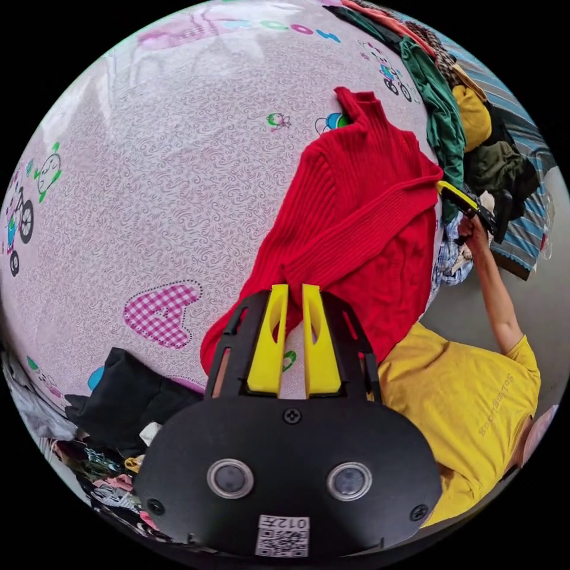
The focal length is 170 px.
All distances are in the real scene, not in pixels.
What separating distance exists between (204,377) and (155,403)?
99 mm

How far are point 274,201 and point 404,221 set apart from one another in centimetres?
24.7

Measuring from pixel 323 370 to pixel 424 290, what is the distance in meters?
0.68

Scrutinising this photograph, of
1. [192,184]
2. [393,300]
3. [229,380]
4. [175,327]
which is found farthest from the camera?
[393,300]

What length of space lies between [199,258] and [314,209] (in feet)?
0.48

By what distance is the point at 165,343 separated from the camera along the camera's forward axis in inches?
7.43

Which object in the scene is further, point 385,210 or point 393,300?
point 393,300

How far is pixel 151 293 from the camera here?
0.16 m

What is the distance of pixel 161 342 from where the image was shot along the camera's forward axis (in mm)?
185

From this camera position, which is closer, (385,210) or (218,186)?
(218,186)

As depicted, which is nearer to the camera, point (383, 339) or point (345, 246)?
point (345, 246)

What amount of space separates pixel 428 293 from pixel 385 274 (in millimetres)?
452

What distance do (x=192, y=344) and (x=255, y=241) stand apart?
0.17 m

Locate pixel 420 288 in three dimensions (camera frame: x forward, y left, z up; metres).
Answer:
(0.489, -0.485, 0.004)

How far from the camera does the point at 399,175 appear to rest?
23.6 cm

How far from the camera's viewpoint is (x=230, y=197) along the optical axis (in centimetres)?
15.8

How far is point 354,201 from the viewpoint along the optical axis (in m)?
0.21

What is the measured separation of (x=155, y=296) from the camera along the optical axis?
0.528 feet

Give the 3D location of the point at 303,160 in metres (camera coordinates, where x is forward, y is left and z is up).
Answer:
(0.161, -0.019, 0.152)

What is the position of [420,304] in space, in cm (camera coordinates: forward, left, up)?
(54.0, -53.7, -5.7)

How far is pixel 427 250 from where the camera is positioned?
41.1 centimetres

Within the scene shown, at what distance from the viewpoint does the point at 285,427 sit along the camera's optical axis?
0.04m

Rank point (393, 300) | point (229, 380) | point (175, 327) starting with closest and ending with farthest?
point (229, 380), point (175, 327), point (393, 300)
